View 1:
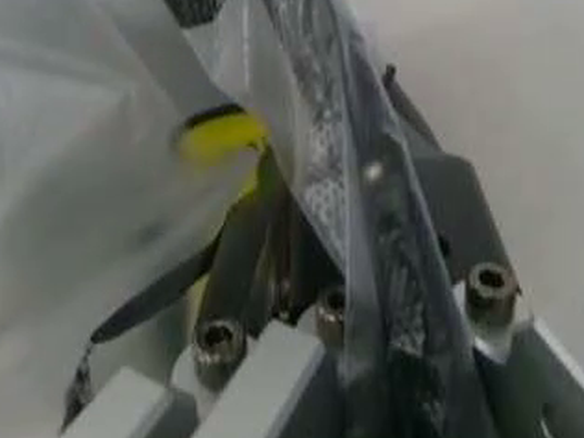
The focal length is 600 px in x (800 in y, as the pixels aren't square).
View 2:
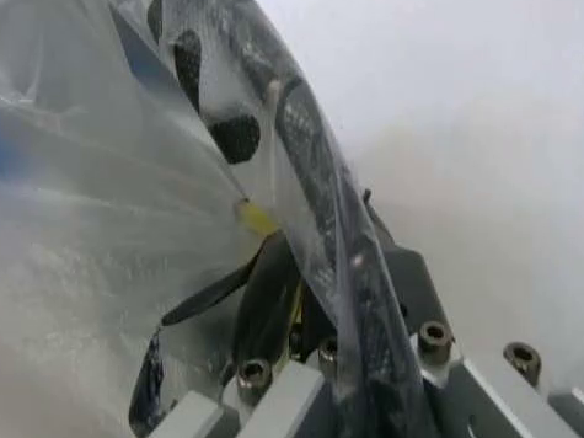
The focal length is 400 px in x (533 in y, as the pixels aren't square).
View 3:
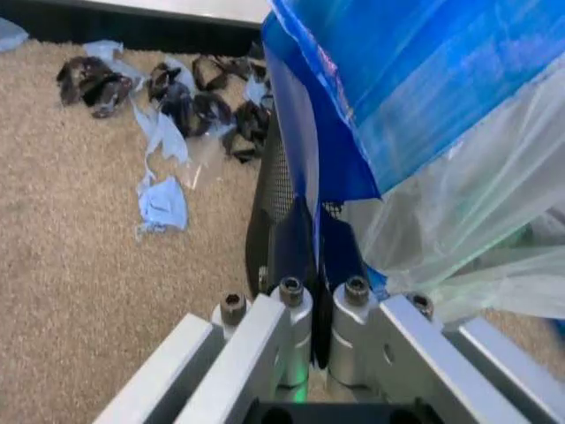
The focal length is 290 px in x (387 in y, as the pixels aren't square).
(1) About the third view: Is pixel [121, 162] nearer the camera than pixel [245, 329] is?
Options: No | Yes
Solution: No
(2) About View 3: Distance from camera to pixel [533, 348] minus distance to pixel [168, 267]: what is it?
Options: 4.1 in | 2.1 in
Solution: 4.1 in
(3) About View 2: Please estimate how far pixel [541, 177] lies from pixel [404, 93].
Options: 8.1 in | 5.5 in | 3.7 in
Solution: 5.5 in
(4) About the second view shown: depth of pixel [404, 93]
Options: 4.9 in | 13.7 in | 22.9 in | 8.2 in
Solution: 13.7 in
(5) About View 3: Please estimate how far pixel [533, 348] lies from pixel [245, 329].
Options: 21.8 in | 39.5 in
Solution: 21.8 in
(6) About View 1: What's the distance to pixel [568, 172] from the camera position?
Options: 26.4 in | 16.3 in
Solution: 16.3 in
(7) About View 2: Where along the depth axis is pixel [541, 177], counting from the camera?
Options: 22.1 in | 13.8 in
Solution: 13.8 in
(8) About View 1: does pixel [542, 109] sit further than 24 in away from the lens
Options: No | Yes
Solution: No
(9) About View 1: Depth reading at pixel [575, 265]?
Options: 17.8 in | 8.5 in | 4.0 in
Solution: 17.8 in
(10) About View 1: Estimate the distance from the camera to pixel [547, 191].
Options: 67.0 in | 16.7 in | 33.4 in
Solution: 16.7 in
